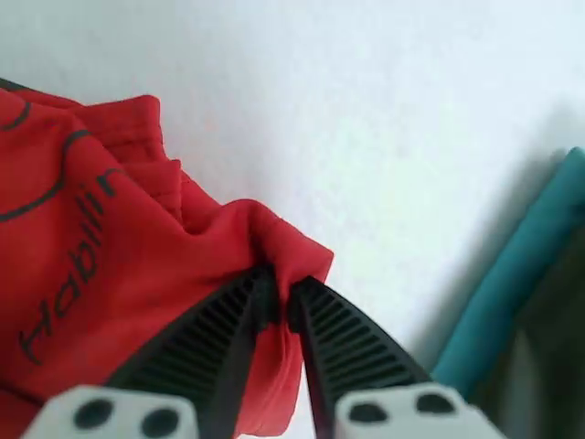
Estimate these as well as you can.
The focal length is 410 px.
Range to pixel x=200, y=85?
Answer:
16 centimeters
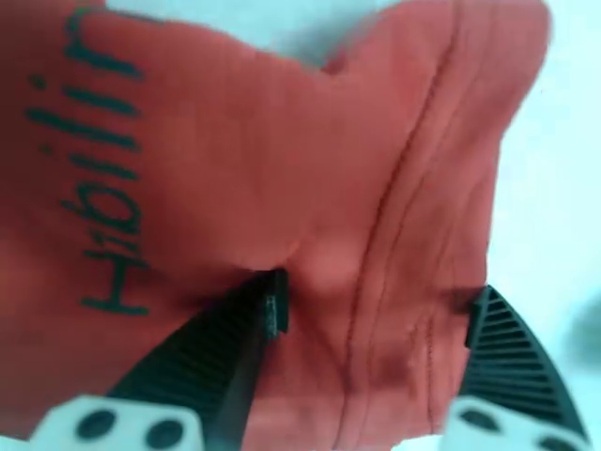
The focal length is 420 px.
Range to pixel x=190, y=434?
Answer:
7 centimeters
